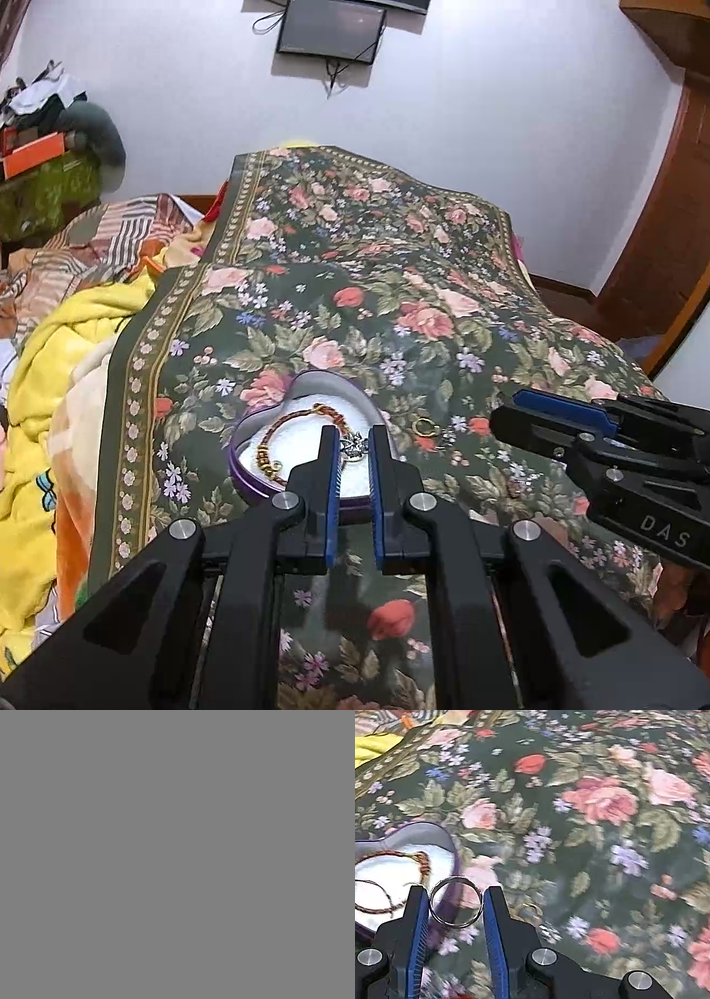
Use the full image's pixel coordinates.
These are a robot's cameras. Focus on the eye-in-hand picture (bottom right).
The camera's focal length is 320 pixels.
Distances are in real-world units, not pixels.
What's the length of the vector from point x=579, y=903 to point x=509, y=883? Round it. Approx. 5 cm.
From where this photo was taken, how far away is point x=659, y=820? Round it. Approx. 24 cm.
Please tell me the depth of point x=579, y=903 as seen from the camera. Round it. Approx. 22 cm.
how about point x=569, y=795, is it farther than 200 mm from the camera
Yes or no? Yes.
